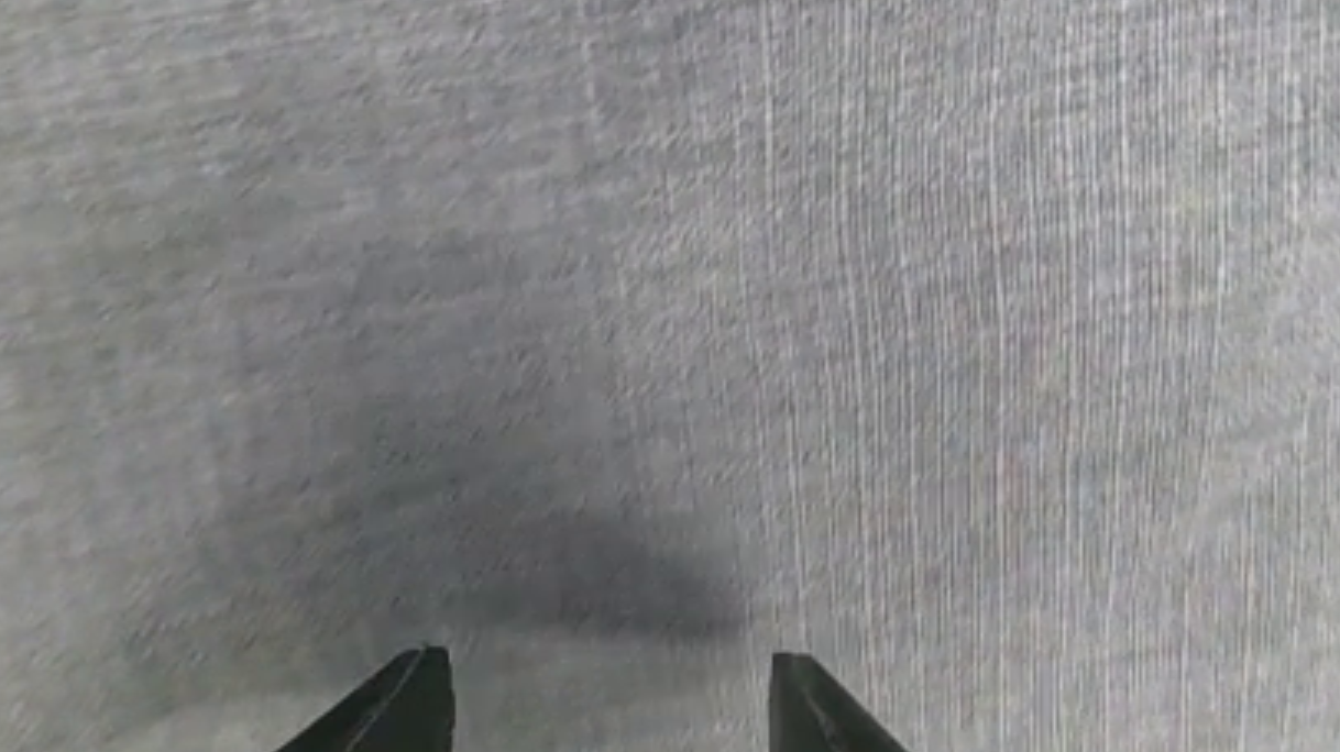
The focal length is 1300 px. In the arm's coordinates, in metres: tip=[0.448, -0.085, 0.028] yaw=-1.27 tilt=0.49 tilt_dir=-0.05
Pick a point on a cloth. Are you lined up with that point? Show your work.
Cloth: at (1038, 222)
Where the gripper would land: (596, 642)
Gap right in the picture ≈ 0.051 m
Gap up in the picture ≈ 0.049 m
Picture right, in the arm's axes = (cos(yaw), sin(yaw)) = (cos(-1.27), sin(-1.27)) = (0.296, -0.955)
Picture up, in the arm's axes = (-sin(yaw), cos(yaw)) = (0.955, 0.296)
Move = gap right * picture right + gap up * picture up = 0.051 * (0.296, -0.955) + 0.049 * (0.955, 0.296) = (0.062, -0.034) m
Target = tip + move = (0.448, -0.085) + (0.062, -0.034) = (0.510, -0.119) m
Distance to move = sqrt(0.062^2 + (-0.034)^2) = 0.071 m
Lined up (within 0.02 m)? 0.071 >= 0.02, so no
